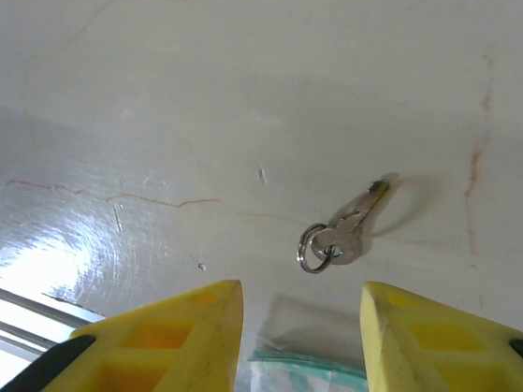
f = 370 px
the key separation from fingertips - 0.026 metres
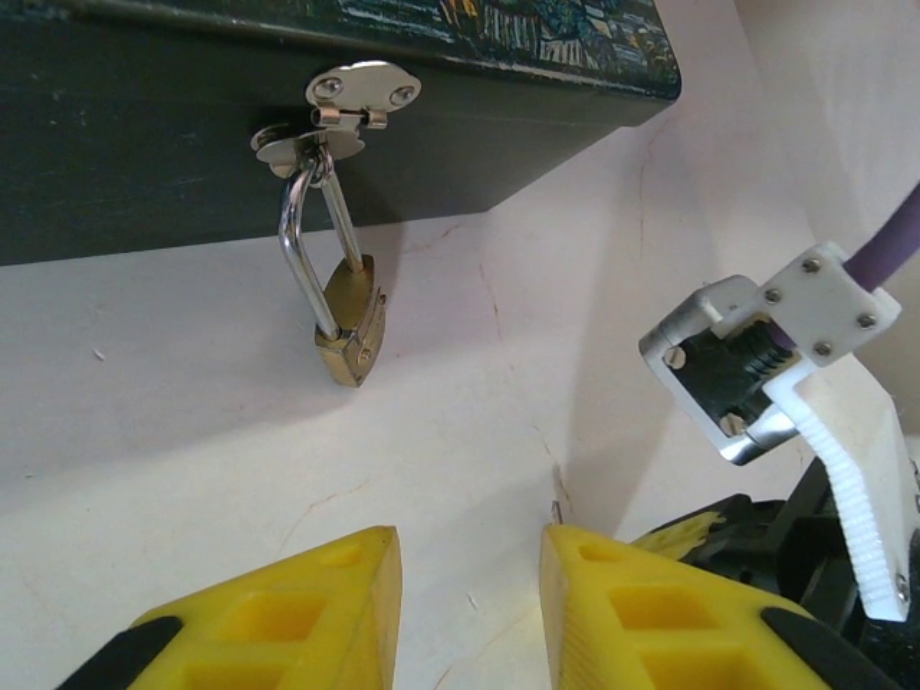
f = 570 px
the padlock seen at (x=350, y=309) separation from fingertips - 0.076 metres
